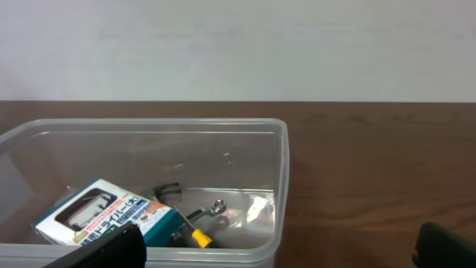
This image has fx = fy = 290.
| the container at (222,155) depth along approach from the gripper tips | 9.7 inches |
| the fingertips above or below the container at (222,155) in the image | below |
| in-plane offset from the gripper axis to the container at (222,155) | left by 2.6 inches, down by 3.7 inches |
